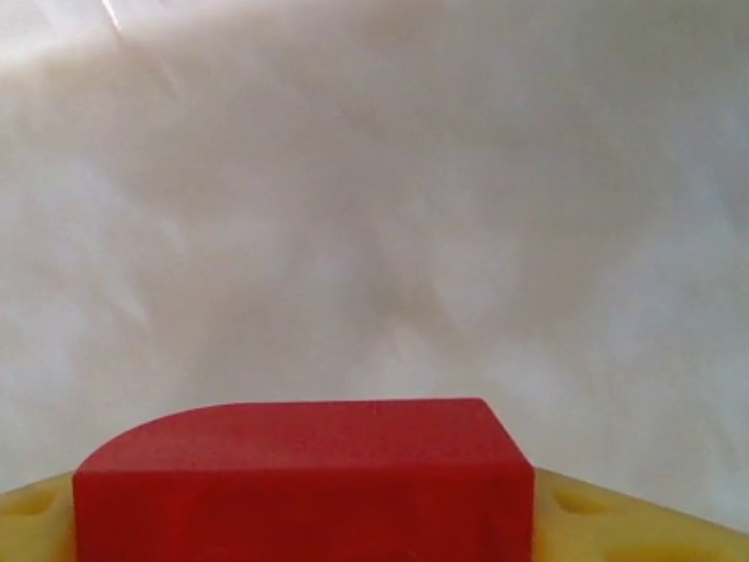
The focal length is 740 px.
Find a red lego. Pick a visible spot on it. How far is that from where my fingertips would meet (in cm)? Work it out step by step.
Where the fingertips would meet: at (299, 507), depth ≈ 9.3 cm
Red lego: at (324, 534), depth ≈ 7.4 cm
Forward = object depth − fingertip depth = 7.4 − 9.3 = -1.9 cm
Right of the fingertips ≈ 0.2 cm
Down from the fingertips ≈ -0.5 cm
Straight-line distance = √(forward² + right² + down²) = √((-1.9)² + 0.2² + (-0.5)²) = 2.0 cm
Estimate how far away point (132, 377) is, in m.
0.220
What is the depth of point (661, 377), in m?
0.200
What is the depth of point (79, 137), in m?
0.236
